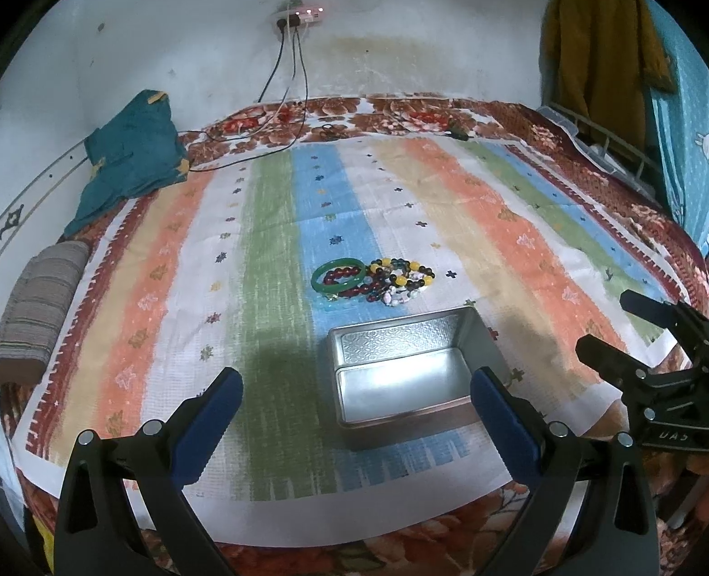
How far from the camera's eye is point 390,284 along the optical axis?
349 mm

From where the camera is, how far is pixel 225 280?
372 mm

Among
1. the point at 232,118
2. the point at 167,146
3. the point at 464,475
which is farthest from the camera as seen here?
the point at 232,118

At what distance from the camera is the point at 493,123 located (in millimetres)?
860

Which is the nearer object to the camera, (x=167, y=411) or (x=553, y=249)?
(x=167, y=411)

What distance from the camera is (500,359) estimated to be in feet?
0.682

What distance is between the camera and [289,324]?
0.321 meters

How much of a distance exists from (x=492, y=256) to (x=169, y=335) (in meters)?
0.486

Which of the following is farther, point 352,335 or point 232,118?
point 232,118

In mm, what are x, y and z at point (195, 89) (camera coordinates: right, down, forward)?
(-612, -766, 738)

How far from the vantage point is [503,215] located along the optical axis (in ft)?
1.566

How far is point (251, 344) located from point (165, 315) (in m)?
0.156

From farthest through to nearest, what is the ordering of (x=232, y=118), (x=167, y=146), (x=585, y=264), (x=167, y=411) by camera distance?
(x=232, y=118) → (x=167, y=146) → (x=585, y=264) → (x=167, y=411)

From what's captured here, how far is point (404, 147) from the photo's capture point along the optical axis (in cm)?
70.7

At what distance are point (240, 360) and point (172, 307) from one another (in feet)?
0.516

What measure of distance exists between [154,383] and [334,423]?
0.222 metres

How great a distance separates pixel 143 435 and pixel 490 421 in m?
0.118

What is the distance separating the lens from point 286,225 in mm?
462

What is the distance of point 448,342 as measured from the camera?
0.280 metres

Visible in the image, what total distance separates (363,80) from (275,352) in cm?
105.8

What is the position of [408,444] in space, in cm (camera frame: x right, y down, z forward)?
(4.9, 14.0, 21.9)

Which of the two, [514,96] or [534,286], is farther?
[514,96]

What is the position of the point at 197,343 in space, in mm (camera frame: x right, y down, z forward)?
(-193, 68, 299)
